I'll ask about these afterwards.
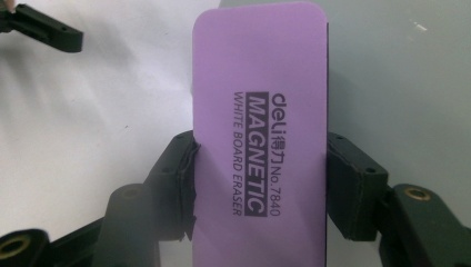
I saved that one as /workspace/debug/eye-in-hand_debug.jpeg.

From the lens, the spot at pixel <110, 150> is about 20.8 cm away.
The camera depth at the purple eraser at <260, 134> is 8.0 cm.
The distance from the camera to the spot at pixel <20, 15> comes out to 16.6 cm.
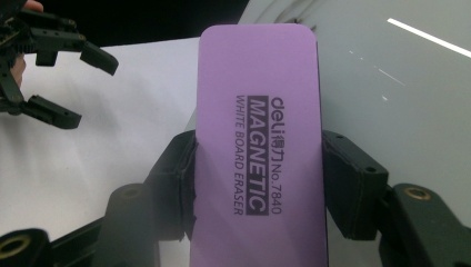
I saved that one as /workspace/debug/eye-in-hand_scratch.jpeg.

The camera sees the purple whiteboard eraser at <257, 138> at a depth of 8.0 cm.
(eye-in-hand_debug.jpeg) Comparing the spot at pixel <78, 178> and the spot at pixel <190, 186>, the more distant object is the spot at pixel <78, 178>.
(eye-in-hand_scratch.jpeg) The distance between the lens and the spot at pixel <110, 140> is 29.8 cm.
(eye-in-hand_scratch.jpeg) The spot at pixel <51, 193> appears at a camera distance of 24.1 cm.
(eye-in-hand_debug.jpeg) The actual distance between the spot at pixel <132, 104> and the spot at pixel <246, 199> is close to 19.5 cm.
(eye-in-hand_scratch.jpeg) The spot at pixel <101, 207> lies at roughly 24.0 cm from the camera.
